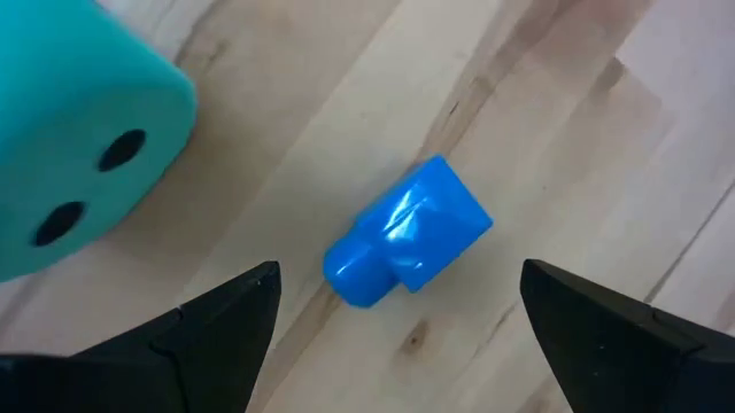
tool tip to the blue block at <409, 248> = 1.8 cm
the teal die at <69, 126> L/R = left
